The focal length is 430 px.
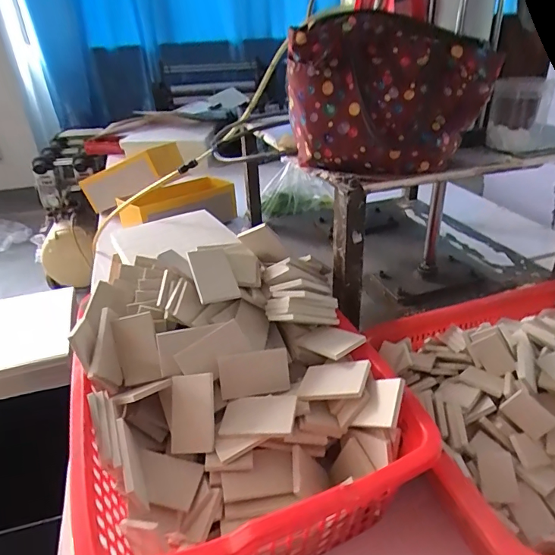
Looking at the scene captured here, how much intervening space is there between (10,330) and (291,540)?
1830 millimetres

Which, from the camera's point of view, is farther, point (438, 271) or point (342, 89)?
point (438, 271)

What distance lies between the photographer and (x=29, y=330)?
1864 millimetres

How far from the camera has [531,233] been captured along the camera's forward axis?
112.0cm

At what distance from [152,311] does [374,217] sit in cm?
66.5

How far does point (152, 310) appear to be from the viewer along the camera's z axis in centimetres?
58.4

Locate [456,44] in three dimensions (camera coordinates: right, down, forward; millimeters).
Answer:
(228, -296, 533)

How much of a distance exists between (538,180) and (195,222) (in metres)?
0.991

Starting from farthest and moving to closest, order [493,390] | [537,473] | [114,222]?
[114,222], [493,390], [537,473]

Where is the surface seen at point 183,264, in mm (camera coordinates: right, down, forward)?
(-141, -19, 648)

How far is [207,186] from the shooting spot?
4.006 feet

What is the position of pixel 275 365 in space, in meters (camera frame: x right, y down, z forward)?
(-0.002, 0.115, 0.563)

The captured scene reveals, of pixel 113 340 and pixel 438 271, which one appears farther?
pixel 438 271

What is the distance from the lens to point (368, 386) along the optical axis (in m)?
0.516

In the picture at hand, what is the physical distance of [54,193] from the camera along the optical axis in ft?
7.078

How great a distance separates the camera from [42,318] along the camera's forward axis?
180.4cm

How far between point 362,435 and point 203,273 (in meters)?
0.296

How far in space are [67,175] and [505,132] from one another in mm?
2245

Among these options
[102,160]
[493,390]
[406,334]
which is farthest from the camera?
[102,160]

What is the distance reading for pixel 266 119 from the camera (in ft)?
3.068

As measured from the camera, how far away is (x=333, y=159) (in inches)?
23.40

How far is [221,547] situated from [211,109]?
2154mm

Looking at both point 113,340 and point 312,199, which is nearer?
point 113,340
